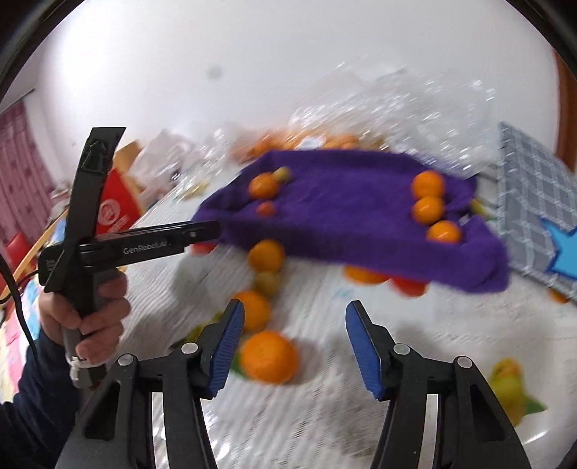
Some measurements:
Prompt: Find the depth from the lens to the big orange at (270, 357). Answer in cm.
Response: ~13.0 centimetres.

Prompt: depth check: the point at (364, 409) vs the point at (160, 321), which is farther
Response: The point at (160, 321).

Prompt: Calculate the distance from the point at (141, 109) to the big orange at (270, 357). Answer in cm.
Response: ~100.2 centimetres.

